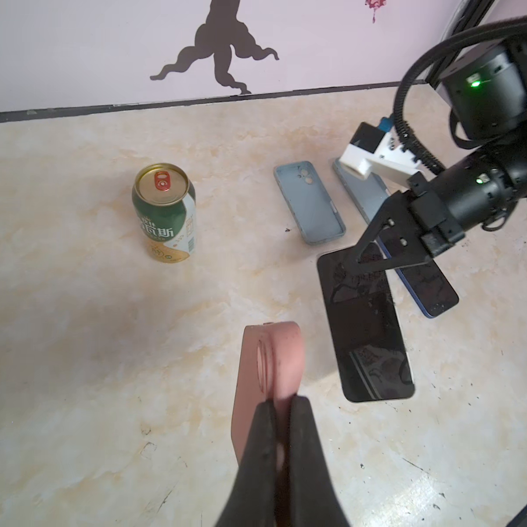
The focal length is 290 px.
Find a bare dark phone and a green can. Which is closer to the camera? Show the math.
Bare dark phone: at (432, 291), depth: about 45.2 cm
Green can: at (163, 189), depth: about 30.6 cm
Depths: 30.6 < 45.2
Closer to the camera: green can
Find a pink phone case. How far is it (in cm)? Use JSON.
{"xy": [271, 365], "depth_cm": 9.7}
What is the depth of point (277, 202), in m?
0.48
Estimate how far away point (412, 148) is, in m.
0.30
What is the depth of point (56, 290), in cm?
34.6
